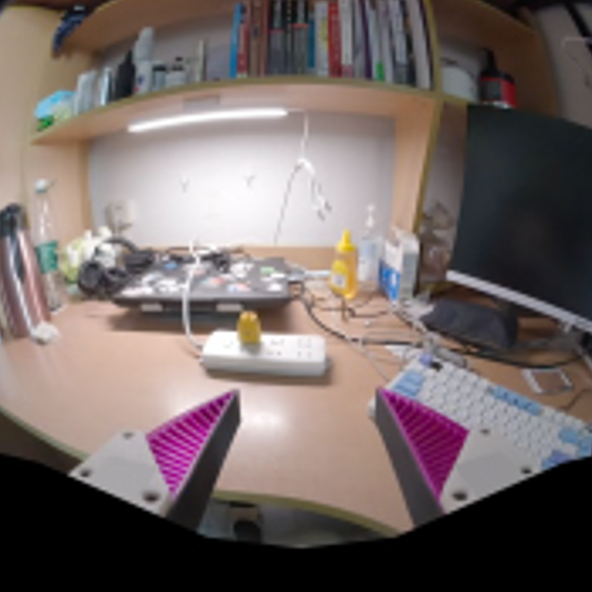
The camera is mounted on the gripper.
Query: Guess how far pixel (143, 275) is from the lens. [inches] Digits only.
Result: 24
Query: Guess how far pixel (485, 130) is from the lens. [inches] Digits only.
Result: 15
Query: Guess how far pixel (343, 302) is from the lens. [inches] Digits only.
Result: 25
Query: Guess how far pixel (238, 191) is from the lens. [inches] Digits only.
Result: 34
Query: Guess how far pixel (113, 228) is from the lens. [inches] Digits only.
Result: 34
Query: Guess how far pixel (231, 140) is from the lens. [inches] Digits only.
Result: 32
